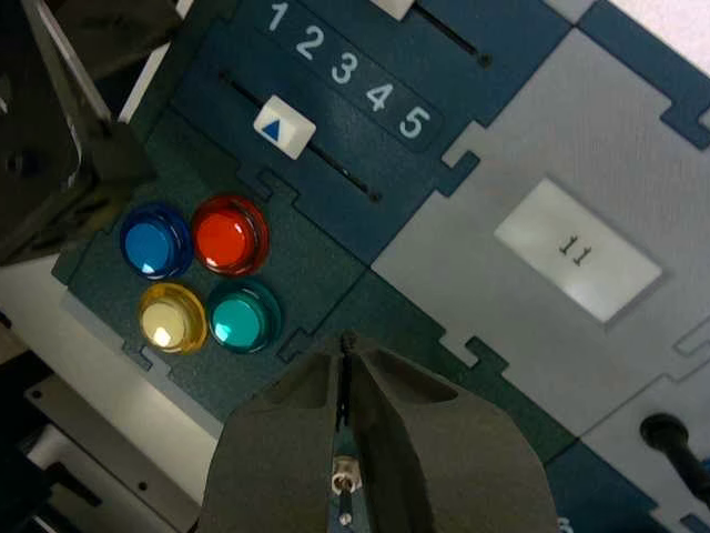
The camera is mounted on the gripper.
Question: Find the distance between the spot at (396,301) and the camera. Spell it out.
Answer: Eighteen centimetres

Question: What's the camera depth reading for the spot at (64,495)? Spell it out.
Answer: Thirty-eight centimetres

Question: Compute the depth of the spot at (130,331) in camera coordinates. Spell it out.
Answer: Twenty centimetres

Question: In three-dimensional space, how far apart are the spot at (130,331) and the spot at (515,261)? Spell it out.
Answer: Sixteen centimetres

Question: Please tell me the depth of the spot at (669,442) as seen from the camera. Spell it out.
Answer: Sixteen centimetres

